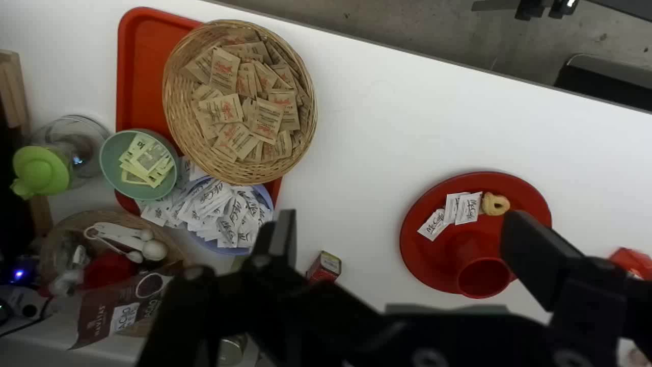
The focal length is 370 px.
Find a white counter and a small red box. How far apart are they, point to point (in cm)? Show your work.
White counter: at (367, 128), depth ≈ 61.8 cm
Small red box: at (324, 265), depth ≈ 70.6 cm
Gap in the image plane ≈ 25.7 cm
Depth gap = 70.6 - 61.8 = 8.8 cm
Total distance = sqrt(gap in the image plane^2 + depth gap^2) = sqrt(25.7^2 + 8.8^2) = 27.2 cm
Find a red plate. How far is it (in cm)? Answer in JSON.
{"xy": [428, 260], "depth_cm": 71.8}
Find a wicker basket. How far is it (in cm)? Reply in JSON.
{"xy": [303, 146], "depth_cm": 57.9}
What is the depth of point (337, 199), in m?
0.677
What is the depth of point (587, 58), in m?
1.254
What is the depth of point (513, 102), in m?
0.585
